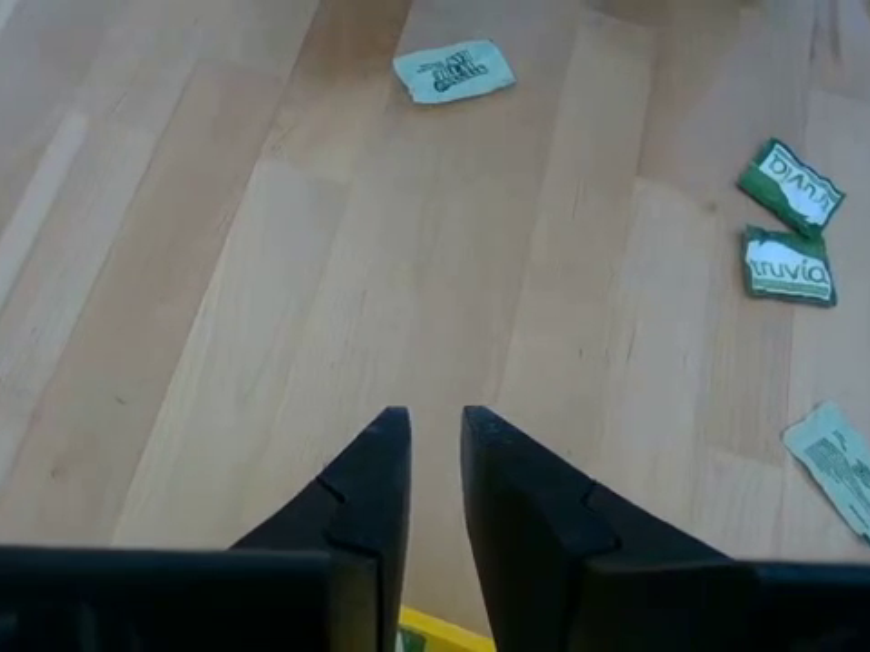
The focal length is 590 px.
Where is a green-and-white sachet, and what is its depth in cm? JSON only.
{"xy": [798, 192], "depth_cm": 31.5}
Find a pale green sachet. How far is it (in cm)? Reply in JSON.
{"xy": [825, 444], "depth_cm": 28.0}
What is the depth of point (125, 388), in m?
0.248
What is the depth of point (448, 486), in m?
0.253
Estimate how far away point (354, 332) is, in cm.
26.8
